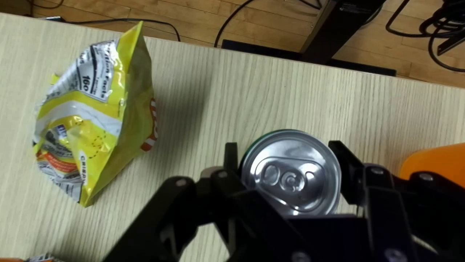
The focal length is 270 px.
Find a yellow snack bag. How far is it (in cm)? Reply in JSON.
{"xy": [96, 120], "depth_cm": 18.6}
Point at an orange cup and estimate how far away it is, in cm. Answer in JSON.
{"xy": [439, 163], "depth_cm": 19.5}
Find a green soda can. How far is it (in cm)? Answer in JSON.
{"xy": [290, 172], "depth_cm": 13.9}
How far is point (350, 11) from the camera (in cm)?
46.7
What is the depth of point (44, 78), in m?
0.269
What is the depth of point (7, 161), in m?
0.259
